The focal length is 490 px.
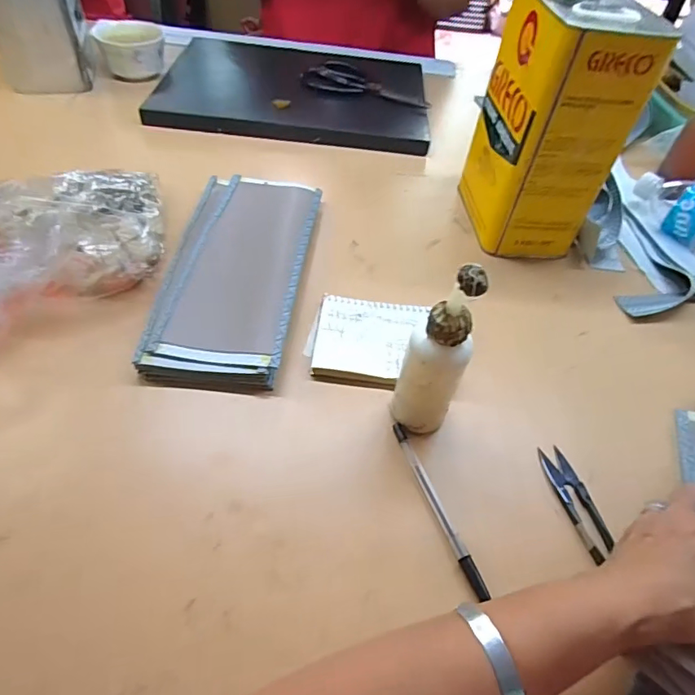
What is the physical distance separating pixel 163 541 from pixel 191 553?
23 millimetres

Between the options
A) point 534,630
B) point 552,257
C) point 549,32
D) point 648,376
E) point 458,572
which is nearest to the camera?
point 534,630

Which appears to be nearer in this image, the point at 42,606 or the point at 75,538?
the point at 42,606

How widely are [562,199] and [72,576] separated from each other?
1.769 ft

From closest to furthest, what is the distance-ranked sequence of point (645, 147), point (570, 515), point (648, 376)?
point (570, 515)
point (648, 376)
point (645, 147)

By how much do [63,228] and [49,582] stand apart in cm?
28.7

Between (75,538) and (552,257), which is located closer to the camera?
(75,538)

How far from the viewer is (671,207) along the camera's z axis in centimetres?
58.7

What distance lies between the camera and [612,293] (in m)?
0.541

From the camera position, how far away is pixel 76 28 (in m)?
0.702

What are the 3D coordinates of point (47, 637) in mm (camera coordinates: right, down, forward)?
(-177, 172, 287)

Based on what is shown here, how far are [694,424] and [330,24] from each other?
957 mm

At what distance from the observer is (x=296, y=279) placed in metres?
0.473

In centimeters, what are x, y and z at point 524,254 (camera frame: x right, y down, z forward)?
(20.3, -10.6, 55.9)

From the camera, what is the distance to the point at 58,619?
0.959ft

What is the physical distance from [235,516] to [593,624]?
229 millimetres

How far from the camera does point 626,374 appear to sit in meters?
0.473

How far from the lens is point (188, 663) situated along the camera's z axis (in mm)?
283

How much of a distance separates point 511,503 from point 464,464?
0.147 feet

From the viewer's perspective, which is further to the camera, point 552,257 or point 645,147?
point 645,147

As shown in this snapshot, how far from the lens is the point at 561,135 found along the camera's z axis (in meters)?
0.456

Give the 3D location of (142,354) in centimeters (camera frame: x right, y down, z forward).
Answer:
(-16.9, 0.6, 40.4)

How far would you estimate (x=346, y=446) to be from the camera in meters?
0.390
